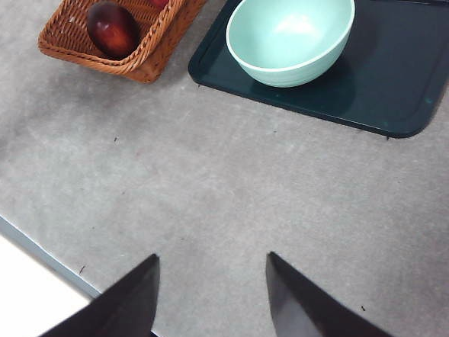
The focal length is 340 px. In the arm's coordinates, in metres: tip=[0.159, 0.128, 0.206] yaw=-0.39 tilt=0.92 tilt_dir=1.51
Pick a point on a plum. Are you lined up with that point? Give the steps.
Plum: pixel (113, 27)
Spot straight below the gripper: (300, 319)
Offset right in the image ≈ -0.175 m
Offset up in the image ≈ 0.331 m
Image right, in the arm's axes = (cos(yaw), sin(yaw)) = (cos(-0.39), sin(-0.39)) = (0.925, -0.380)
Image up, in the arm's axes = (-sin(yaw), cos(yaw)) = (0.380, 0.925)
Move = offset right · image right + offset up · image up = -0.175 · (0.925, -0.380) + 0.331 · (0.380, 0.925) = (-0.036, 0.373) m
Target = tip + move = (0.159, 0.128) + (-0.036, 0.373) = (0.123, 0.501) m
Length of the move = √((-0.036)² + 0.373²) = 0.375 m
Lined up (within 0.02 m)? 0.375 ≥ 0.02, so no
